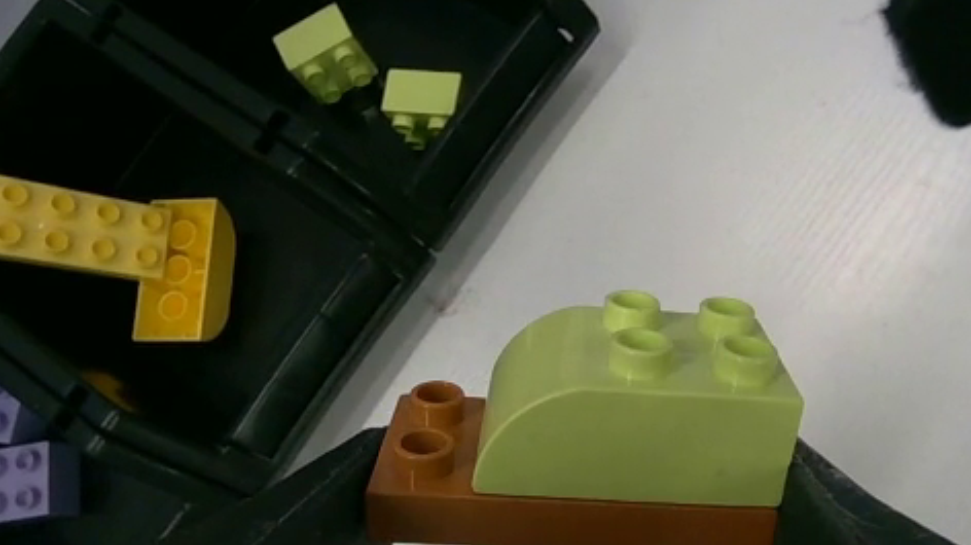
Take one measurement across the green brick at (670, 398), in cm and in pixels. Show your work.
Real size ~ 4.7 cm
Endpoints: (490, 389), (801, 405)
Apparent size = sqrt((801 - 490)**2 + (405 - 389)**2) = 311 px
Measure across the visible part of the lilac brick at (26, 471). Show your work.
Real size ~ 3.2 cm
Endpoints: (23, 444), (32, 519)
Apparent size = sqrt((32 - 23)**2 + (519 - 444)**2) = 76 px
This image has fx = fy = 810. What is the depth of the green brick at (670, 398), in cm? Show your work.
Distance = focal length * real size / apparent size = 810 * 4.7 / 311 = 12.2 cm
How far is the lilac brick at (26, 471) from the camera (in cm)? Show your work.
Distance = focal length * real size / apparent size = 810 * 3.2 / 76 = 34.1 cm
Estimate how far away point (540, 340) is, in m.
0.131
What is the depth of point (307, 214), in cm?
36.6
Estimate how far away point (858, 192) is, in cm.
33.7
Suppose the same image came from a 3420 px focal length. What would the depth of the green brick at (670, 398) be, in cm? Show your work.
Distance = focal length * real size / apparent size = 3420 * 4.7 / 311 = 51.7 cm
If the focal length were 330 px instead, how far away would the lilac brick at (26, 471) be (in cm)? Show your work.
Distance = focal length * real size / apparent size = 330 * 3.2 / 76 = 13.9 cm
